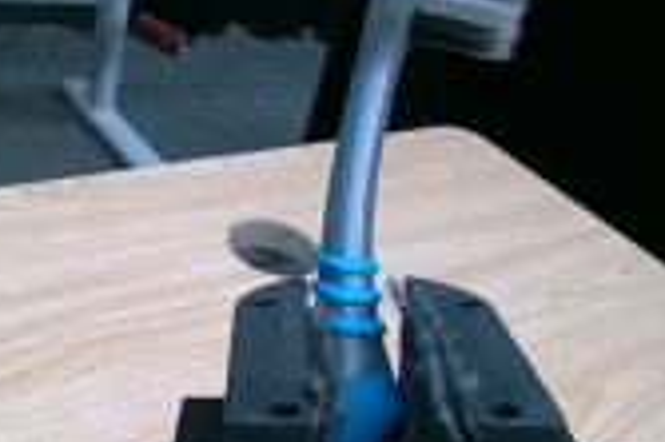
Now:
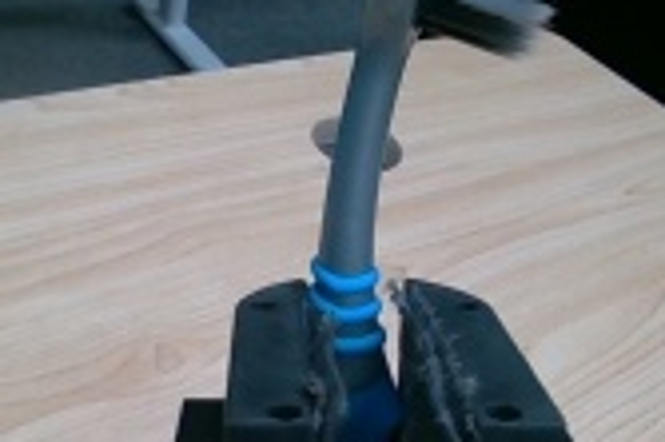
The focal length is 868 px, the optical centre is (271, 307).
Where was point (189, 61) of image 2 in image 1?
[116, 146]
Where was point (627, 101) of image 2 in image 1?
[546, 202]
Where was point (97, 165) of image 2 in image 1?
out of view
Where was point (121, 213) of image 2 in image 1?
[18, 325]
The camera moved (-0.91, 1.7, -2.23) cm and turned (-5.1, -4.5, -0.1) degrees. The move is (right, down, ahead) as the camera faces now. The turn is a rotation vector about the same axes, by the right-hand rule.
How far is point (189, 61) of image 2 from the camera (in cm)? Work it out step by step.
Match in image 1: (116, 146)
Lens distortion: small
Corrected for the turn = (116, 146) rotated by (5.1, 4.5, 0.1) degrees = (183, 67)
Disparity in x = 183 − 189 = -6 px, too small to triangulate
Depth by eye ≈ 176.1 cm
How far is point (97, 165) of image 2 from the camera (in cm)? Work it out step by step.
Match in image 1: out of view, so can't triangulate
Depth by eye ≈ 40.0 cm
